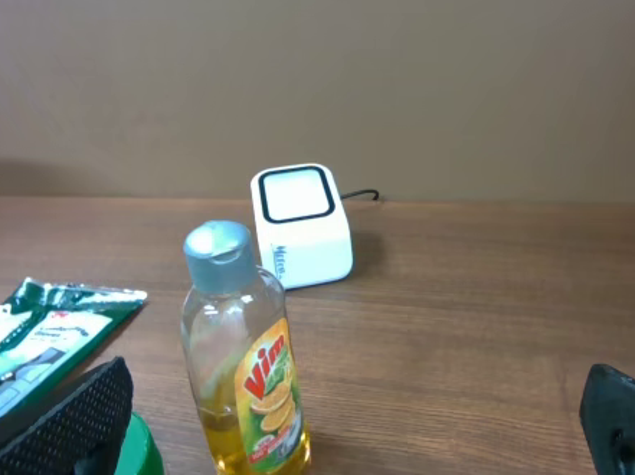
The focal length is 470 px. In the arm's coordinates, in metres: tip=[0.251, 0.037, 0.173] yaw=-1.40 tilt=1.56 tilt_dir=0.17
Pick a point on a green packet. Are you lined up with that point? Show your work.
Green packet: pixel (52, 323)
Spot straight below the gripper: below the image
Error right in the image ≈ -0.283 m
Error up in the image ≈ 0.259 m
Image right, in the arm's axes = (cos(yaw), sin(yaw)) = (cos(-1.40), sin(-1.40)) = (0.170, -0.985)
Image up, in the arm's axes = (-sin(yaw), cos(yaw)) = (0.985, 0.170)
Move = error right * image right + error up * image up = -0.283 * (0.170, -0.985) + 0.259 * (0.985, 0.170) = (0.207, 0.323) m
Target = tip + move = (0.251, 0.037) + (0.207, 0.323) = (0.458, 0.360) m
Distance to move = sqrt(0.207^2 + 0.323^2) = 0.384 m
Lined up (within 0.02 m)? 0.384 >= 0.02, so no
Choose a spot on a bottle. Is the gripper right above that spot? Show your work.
Bottle: pixel (235, 317)
Spot straight below the gripper: below the image
Error right in the image ≈ -0.065 m
Error up in the image ≈ 0.114 m
Image right, in the arm's axes = (cos(yaw), sin(yaw)) = (cos(-1.40), sin(-1.40)) = (0.170, -0.985)
Image up, in the arm's axes = (-sin(yaw), cos(yaw)) = (0.985, 0.170)
Move = error right * image right + error up * image up = -0.065 * (0.170, -0.985) + 0.114 * (0.985, 0.170) = (0.101, 0.083) m
Target = tip + move = (0.251, 0.037) + (0.101, 0.083) = (0.352, 0.120) m
Distance to move = sqrt(0.101^2 + 0.083^2) = 0.131 m
Lined up (within 0.02 m)? 0.131 >= 0.02, so no
